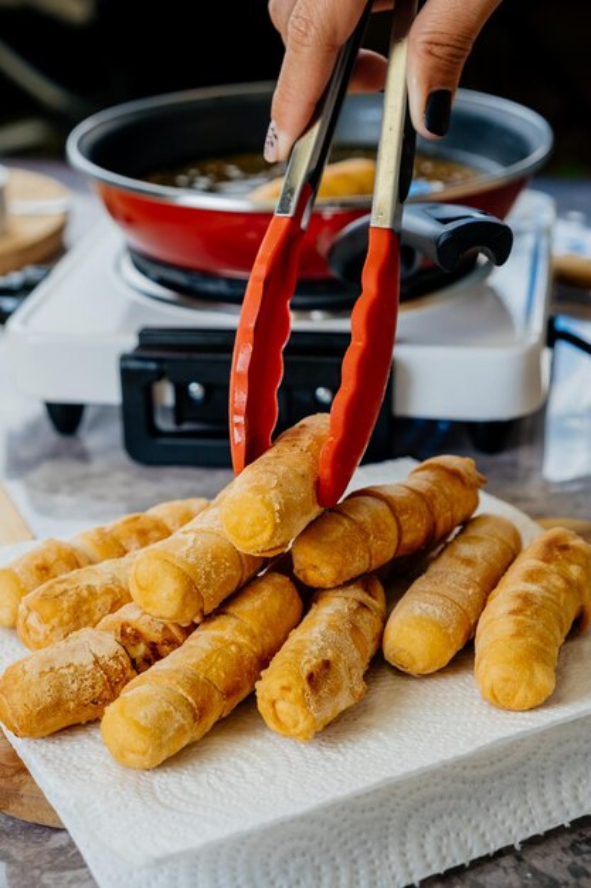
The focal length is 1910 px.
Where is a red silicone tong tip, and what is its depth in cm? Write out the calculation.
Position in the image: (363, 366)
Endpoints: (332, 505), (391, 230)
Apparent span = √((391 − 332)² + (505 − 230)²) = 281 px
Actual span ≈ 10.9 cm
Distance = focal length × actual span ÷ apparent span = 1910 × 10.9 ÷ 281 = 74.1 cm
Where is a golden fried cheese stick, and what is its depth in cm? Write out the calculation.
Position in the image: (201, 675)
Endpoints: (115, 758), (294, 587)
Apparent span = √((294 − 115)² + (758 − 587)²) = 248 px
Actual span ≈ 9.2 cm
Distance = focal length × actual span ÷ apparent span = 1910 × 9.2 ÷ 248 = 70.9 cm
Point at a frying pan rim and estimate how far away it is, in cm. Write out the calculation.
Position in the image: (265, 209)
Endpoints: (65, 149), (546, 153)
Apparent span = √((546 − 65)² + (153 − 149)²) = 481 px
Actual span ≈ 23.9 cm
Distance = focal length × actual span ÷ apparent span = 1910 × 23.9 ÷ 481 = 94.9 cm
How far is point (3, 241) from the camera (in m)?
1.176
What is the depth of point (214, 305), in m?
0.982
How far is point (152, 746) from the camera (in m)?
0.693
